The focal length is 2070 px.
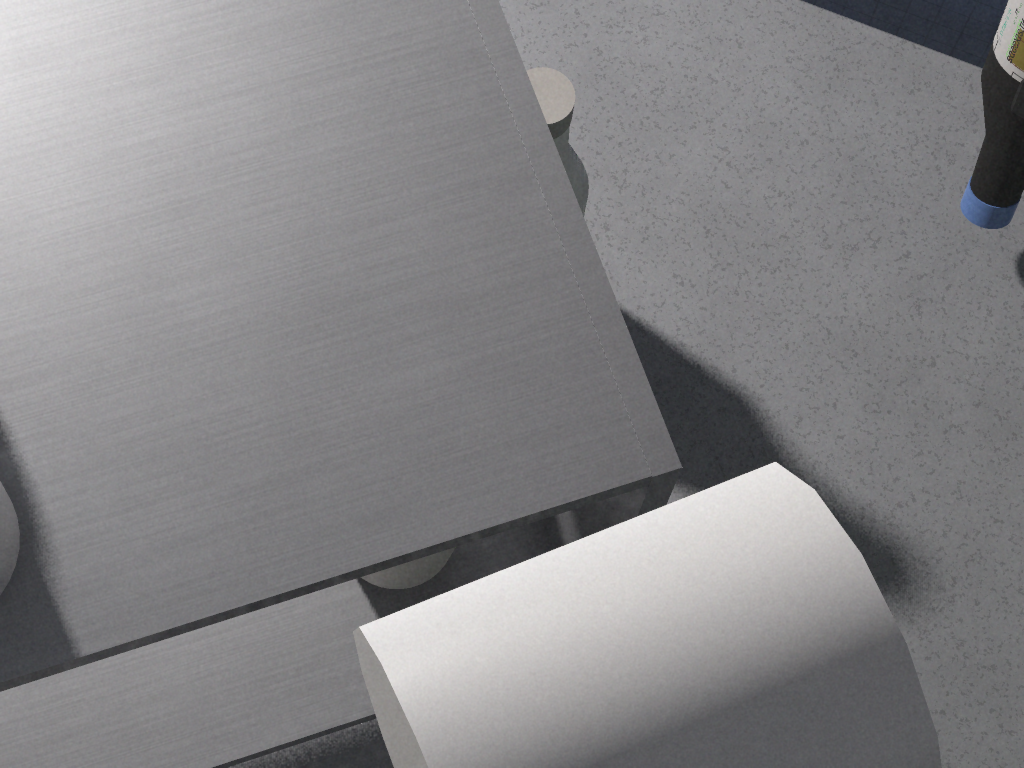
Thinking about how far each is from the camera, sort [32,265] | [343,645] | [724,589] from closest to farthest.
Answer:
[724,589] < [32,265] < [343,645]

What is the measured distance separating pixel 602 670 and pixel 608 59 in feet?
2.819

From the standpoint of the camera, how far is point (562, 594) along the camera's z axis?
42.9 centimetres

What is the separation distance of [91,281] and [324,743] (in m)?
0.456

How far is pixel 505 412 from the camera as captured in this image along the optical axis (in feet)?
2.181

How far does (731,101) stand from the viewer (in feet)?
4.037

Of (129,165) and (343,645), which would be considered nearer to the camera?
(129,165)

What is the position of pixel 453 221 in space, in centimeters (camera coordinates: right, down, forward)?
(-1.9, -5.4, 68.8)

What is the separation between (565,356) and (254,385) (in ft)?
0.330

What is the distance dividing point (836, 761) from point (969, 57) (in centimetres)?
96.5

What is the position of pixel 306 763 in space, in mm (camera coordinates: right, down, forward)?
(-106, 195, 1066)

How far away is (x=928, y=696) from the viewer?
110.8cm

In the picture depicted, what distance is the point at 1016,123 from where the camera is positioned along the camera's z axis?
42.53 inches

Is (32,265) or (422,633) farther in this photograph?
(32,265)

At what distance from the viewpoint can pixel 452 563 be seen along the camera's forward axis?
2.878 ft

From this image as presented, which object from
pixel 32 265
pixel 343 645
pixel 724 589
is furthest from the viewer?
pixel 343 645

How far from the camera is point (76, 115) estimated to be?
0.694m

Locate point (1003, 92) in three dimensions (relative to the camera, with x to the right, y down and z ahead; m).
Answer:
(0.255, -0.151, 1.073)

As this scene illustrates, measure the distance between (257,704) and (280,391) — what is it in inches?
9.07

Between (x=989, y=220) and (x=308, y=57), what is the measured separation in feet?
1.830

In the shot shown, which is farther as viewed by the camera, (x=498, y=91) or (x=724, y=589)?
(x=498, y=91)

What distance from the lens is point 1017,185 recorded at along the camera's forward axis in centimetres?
113.1

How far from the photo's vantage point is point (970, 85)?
1244mm
